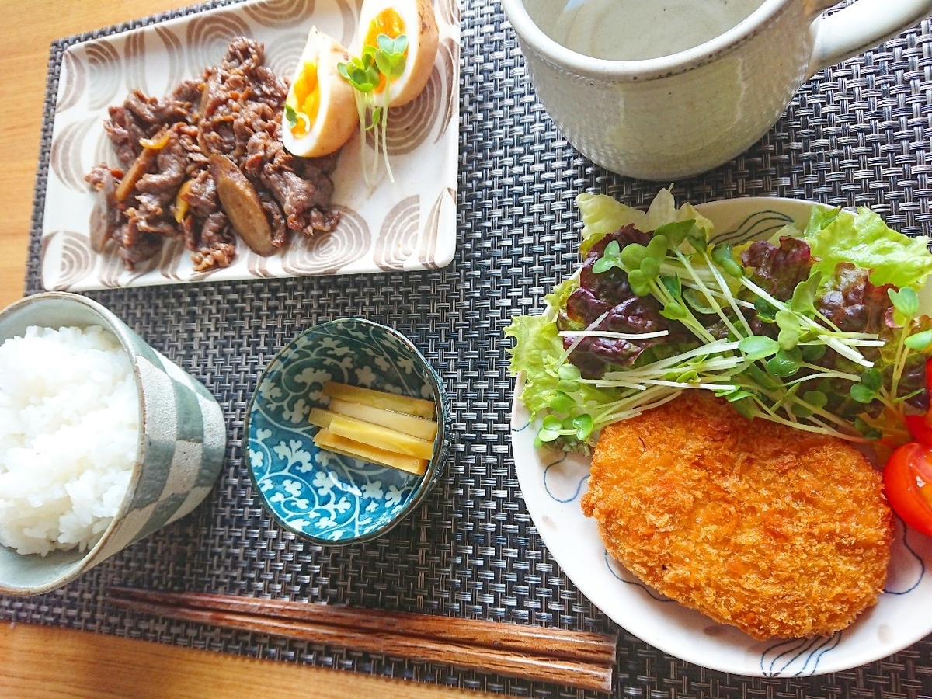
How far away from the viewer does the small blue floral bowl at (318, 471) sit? 38.4 cm
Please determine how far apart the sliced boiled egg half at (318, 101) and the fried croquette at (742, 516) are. 23.1 cm
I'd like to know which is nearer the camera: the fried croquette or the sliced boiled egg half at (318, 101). The fried croquette
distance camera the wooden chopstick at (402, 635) 36.4 cm
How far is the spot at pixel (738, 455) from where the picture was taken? 31.9 cm
